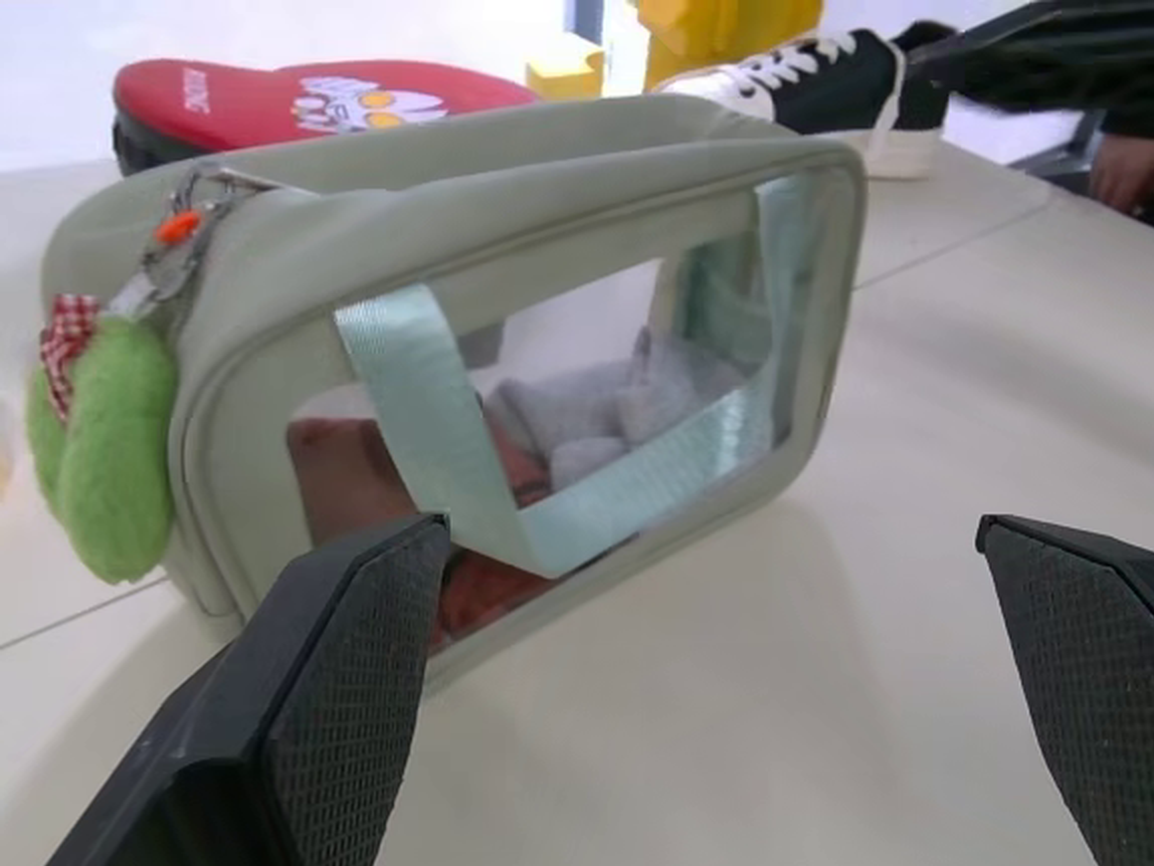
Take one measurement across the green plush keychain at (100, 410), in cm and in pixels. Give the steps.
True size ≈ 5.6 cm
Opposite edges: (95, 573), (104, 314)
Size in pixels = √((104 − 95)² + (573 − 314)²) = 259 px
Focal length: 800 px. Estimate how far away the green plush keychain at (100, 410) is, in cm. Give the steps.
Distance = focal length × true size ÷ size in pixels = 800 × 5.6 ÷ 259 = 17.3 cm
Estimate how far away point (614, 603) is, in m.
0.300
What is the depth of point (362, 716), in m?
0.073
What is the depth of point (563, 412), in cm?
30.1
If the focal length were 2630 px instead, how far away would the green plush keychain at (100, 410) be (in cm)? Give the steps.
Distance = focal length × true size ÷ size in pixels = 2630 × 5.6 ÷ 259 = 56.9 cm
